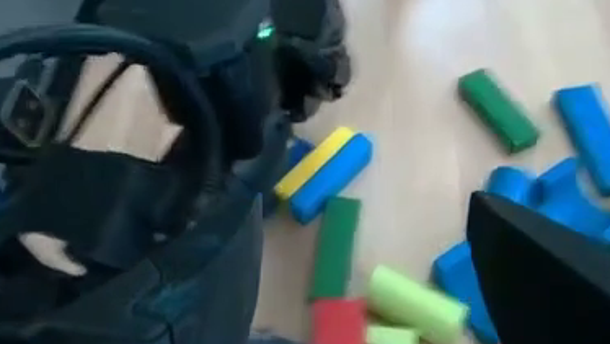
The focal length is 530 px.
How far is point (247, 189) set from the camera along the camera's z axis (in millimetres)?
251

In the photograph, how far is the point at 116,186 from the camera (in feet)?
0.620

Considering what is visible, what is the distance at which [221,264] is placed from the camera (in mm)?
77

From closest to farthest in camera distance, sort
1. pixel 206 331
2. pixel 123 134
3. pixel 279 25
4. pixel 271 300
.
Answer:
pixel 206 331 < pixel 279 25 < pixel 271 300 < pixel 123 134

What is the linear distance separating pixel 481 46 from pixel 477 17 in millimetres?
39

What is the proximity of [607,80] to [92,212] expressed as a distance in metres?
0.415

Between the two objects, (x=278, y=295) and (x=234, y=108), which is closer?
(x=234, y=108)

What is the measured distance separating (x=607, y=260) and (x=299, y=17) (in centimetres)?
24.4

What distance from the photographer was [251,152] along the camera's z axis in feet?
0.814

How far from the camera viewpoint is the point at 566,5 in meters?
0.480

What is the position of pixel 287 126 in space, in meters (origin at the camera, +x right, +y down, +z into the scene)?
(-0.009, -0.024, 0.276)

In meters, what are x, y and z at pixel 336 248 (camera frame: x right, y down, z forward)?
(0.021, 0.051, 0.360)

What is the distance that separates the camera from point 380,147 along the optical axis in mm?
416

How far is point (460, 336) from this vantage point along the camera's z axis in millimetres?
337

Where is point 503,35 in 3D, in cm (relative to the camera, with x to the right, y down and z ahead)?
(17.8, -12.3, 46.7)

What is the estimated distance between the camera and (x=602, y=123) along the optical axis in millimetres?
391

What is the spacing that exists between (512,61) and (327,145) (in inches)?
7.46

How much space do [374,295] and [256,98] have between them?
16.1cm

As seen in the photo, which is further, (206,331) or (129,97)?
(129,97)

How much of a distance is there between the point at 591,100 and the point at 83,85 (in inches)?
16.93

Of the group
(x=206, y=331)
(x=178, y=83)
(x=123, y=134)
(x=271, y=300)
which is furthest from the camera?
(x=123, y=134)

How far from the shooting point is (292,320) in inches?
13.88

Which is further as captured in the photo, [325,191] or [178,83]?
[325,191]
